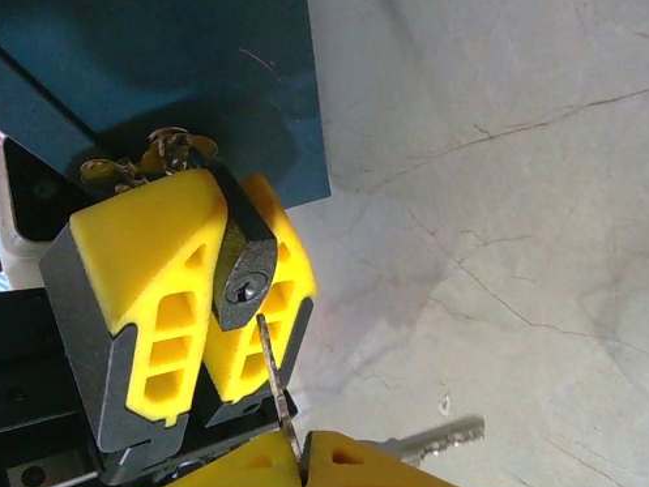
| the small dark padlock at <246, 273> z distance from camera (m) | 0.119 |
| estimated depth of point <545, 133> (m) | 0.126 |
| point <414, 1> depth from viewpoint (m) | 0.162 |
| Euclidean distance the small dark padlock at <246, 273> to point <0, 298> (m) | 0.092 |
| point <575, 289> compared to point <398, 114>, nearer | point <575, 289> |
| depth at point <483, 5> (m) | 0.137 |
